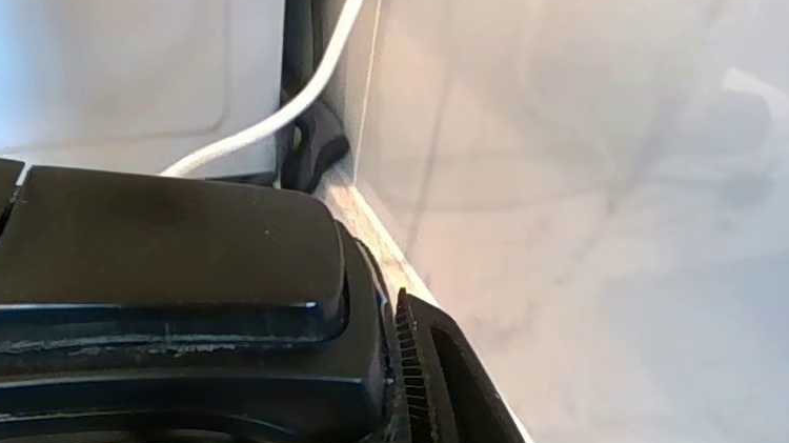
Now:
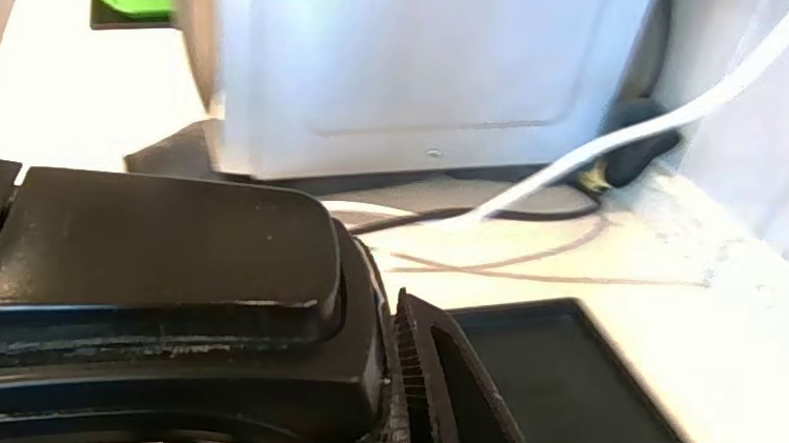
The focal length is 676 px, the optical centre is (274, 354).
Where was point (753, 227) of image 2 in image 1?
[402, 248]
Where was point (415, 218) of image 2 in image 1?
hidden
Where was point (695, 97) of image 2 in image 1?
[353, 93]
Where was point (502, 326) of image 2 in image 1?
hidden
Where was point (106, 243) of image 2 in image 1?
on the gripper
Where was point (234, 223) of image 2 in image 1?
on the gripper
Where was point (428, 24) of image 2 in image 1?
out of view
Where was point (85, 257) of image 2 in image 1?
on the gripper
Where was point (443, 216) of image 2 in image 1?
hidden
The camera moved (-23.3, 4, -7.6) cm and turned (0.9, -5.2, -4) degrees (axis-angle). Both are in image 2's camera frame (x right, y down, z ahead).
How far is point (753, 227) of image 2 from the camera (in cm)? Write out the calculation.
Same point in image 1: (402, 248)
Lens distortion: too large to triangulate
Depth: about 49.8 cm
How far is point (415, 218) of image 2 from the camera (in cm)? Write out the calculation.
Same point in image 1: hidden, so can't triangulate
Depth: about 57.4 cm
